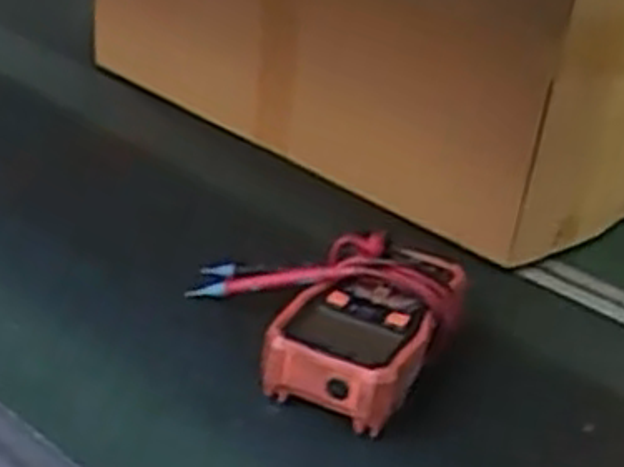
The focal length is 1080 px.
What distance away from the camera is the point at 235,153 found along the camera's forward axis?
1031 mm

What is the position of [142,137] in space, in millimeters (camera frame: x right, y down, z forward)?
(-167, -95, 1068)

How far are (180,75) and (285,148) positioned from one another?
13.5 cm

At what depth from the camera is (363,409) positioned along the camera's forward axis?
657 millimetres

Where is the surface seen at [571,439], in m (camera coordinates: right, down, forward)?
(0.167, 0.133, 0.698)

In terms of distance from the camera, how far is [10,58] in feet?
4.063

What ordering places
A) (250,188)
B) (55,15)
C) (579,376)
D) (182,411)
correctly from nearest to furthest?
(182,411), (579,376), (250,188), (55,15)

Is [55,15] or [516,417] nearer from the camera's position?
[516,417]

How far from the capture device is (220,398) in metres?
0.691

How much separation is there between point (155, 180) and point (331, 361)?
398 mm

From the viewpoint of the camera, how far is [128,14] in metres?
1.103

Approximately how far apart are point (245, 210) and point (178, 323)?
0.204 meters

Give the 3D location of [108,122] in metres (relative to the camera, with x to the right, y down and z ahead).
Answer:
(-0.206, -0.113, 1.099)

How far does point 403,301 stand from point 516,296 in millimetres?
159

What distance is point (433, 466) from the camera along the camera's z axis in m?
0.665

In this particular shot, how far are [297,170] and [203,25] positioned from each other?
16.3cm

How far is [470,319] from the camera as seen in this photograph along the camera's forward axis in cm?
77.8

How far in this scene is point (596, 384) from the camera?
29.80 inches

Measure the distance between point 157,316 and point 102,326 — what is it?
0.138 ft

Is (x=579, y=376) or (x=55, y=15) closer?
(x=579, y=376)

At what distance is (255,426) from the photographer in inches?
26.34

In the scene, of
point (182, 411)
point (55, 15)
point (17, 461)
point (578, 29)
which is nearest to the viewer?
point (17, 461)

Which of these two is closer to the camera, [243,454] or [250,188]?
[243,454]
